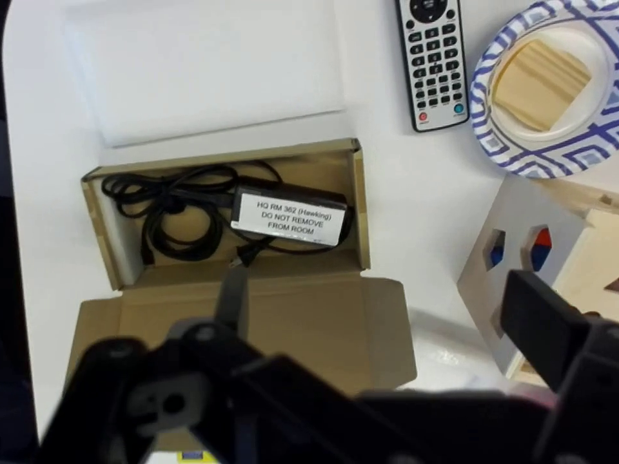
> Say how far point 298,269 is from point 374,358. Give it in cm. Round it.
I get 12cm.
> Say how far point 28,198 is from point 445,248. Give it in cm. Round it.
I get 44cm.
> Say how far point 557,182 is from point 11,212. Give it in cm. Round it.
I get 87cm.
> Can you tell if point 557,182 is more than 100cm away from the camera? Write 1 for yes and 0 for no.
0
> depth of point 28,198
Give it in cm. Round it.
That's 48cm.
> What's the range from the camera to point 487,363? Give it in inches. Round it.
Somewhere near 21in.
